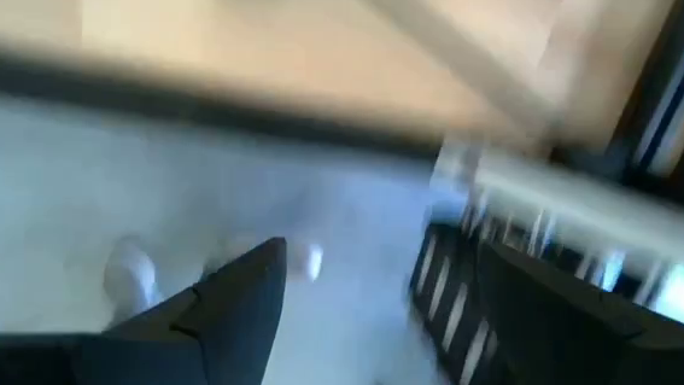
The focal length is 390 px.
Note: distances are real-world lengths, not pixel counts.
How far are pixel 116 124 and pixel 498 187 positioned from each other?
0.224 metres

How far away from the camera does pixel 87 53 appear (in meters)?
0.192

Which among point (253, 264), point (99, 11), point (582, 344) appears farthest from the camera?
point (99, 11)

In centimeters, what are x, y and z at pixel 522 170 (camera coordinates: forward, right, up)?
(20.4, 9.6, 1.2)

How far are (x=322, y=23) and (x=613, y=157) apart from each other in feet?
0.601

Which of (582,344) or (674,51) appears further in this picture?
(674,51)

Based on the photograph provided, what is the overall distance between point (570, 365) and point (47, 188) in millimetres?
283

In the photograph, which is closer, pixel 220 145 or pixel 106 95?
pixel 106 95

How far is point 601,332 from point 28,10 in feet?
0.809

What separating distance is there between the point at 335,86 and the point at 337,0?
0.139 ft

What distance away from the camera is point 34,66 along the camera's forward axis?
0.618 feet

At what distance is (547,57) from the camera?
0.219 m

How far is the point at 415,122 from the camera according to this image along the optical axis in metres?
0.226

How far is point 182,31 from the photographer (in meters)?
0.193

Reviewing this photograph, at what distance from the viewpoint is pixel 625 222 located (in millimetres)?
180

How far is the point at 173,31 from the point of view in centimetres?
19.3

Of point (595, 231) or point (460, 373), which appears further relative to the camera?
point (460, 373)

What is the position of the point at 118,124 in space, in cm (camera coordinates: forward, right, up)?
(23.0, -13.1, 4.0)

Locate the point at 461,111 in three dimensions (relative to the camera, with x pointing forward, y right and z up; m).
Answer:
(0.227, 0.070, 0.047)

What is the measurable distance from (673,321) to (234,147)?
0.229 metres

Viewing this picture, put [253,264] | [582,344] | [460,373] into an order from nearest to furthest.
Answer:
[582,344] → [253,264] → [460,373]

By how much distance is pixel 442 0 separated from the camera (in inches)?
7.89

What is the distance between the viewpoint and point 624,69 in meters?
0.227
